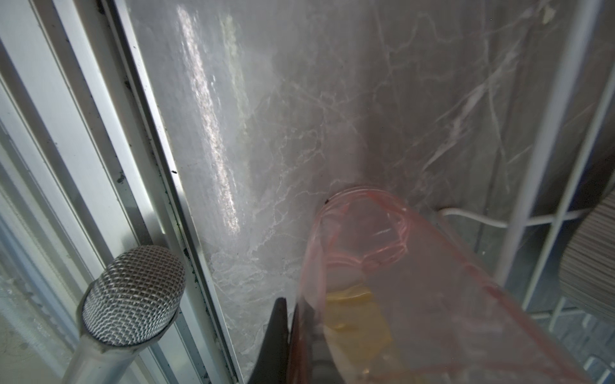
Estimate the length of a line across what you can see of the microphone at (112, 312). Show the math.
True size ≈ 4.3 cm
Endpoints: (87, 288), (148, 346)
Apparent size = √((148 - 87)² + (346 - 288)²) = 84 px
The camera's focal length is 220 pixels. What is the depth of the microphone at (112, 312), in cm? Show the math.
Depth = focal length · true size / apparent size = 220 · 4.3 / 84 = 11.3 cm
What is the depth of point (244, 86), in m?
0.11
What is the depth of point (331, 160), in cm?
12.6
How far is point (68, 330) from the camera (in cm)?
16.6
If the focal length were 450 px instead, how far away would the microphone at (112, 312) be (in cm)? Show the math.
Depth = focal length · true size / apparent size = 450 · 4.3 / 84 = 23.0 cm
